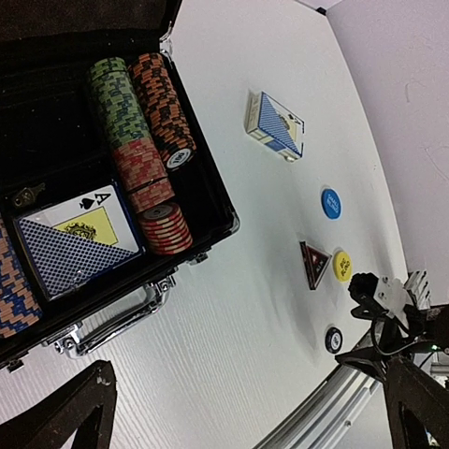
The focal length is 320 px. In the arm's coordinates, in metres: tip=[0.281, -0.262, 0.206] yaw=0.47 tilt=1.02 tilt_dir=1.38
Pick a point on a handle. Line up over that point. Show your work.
Handle: pixel (77, 345)
Going straight down, the gripper lands at: (84, 333)
Offset right in the image ≈ -0.009 m
Offset up in the image ≈ -0.010 m
Image right, in the arm's axes = (cos(yaw), sin(yaw)) = (cos(0.47), sin(0.47)) = (0.892, 0.453)
Image up, in the arm's axes = (-sin(yaw), cos(yaw)) = (-0.453, 0.892)
Move = offset right * image right + offset up * image up = -0.009 * (0.892, 0.453) + (-0.010) * (-0.453, 0.892) = (-0.003, -0.013) m
Target = tip + move = (0.281, -0.262) + (-0.003, -0.013) = (0.278, -0.275) m
Distance to move = sqrt((-0.003)^2 + (-0.013)^2) = 0.013 m
Lined up already (within 0.02 m)? 0.013 < 0.02, so yes
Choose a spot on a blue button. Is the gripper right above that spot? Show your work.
Blue button: pixel (330, 200)
Going straight down, the gripper lands at: (84, 333)
Offset right in the image ≈ 0.354 m
Offset up in the image ≈ 0.203 m
Image right, in the arm's axes = (cos(yaw), sin(yaw)) = (cos(0.47), sin(0.47)) = (0.892, 0.453)
Image up, in the arm's axes = (-sin(yaw), cos(yaw)) = (-0.453, 0.892)
Move = offset right * image right + offset up * image up = 0.354 * (0.892, 0.453) + 0.203 * (-0.453, 0.892) = (0.224, 0.341) m
Target = tip + move = (0.281, -0.262) + (0.224, 0.341) = (0.505, 0.079) m
Distance to move = sqrt(0.224^2 + 0.341^2) = 0.408 m
Lined up (within 0.02 m)? 0.408 >= 0.02, so no
